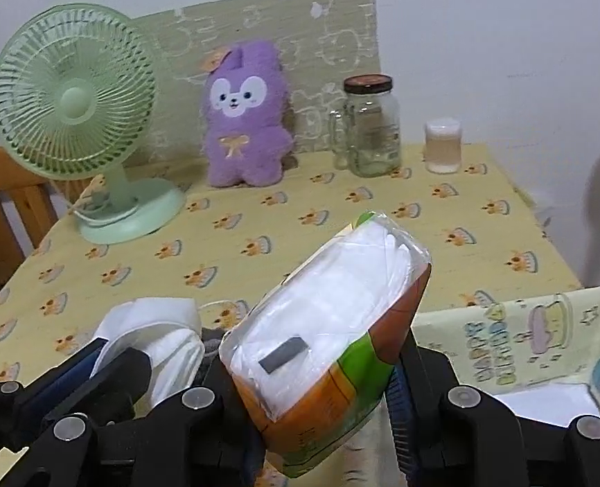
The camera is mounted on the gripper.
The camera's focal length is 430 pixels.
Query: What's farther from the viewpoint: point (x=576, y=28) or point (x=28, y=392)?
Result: I think point (x=576, y=28).
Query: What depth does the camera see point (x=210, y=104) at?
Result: Maybe 62.2 cm.
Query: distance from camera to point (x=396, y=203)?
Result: About 54.7 cm.
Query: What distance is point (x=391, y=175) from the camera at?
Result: 61.6 cm.
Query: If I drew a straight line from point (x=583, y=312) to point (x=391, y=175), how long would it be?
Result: roughly 41.7 cm
